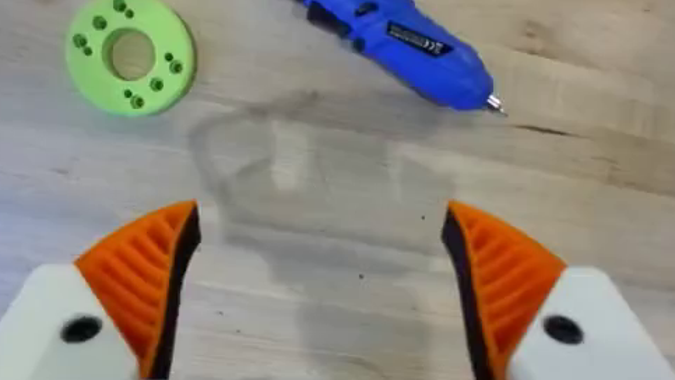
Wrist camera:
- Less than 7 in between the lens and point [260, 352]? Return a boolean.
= False
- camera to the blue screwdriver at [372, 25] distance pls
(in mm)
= 369
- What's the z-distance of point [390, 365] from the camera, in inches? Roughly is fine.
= 18
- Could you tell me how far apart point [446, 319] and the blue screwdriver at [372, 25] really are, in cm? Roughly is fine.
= 26
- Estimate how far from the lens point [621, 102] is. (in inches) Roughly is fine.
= 18
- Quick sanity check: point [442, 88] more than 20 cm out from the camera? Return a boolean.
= True
